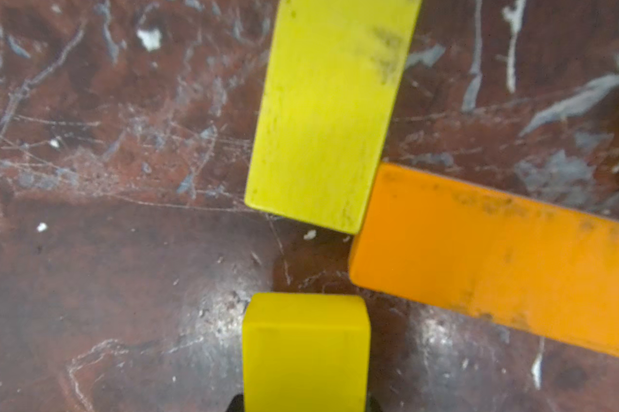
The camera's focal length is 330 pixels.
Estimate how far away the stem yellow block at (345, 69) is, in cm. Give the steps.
Physical size: about 2.9 cm
Opposite edges: (271, 50), (399, 83)
Size in pixels = sqrt((399 - 271)^2 + (83 - 50)^2) = 132 px
Distance = focal length * physical size / size in pixels = 330 * 2.9 / 132 = 7.2 cm
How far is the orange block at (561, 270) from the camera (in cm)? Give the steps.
Physical size: about 2.8 cm
Opposite edges: (545, 336), (577, 211)
Size in pixels = sqrt((577 - 545)^2 + (336 - 211)^2) = 129 px
Distance = focal length * physical size / size in pixels = 330 * 2.8 / 129 = 7.2 cm
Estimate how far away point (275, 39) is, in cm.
7.1
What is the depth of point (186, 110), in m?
0.091
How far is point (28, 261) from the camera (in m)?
0.107
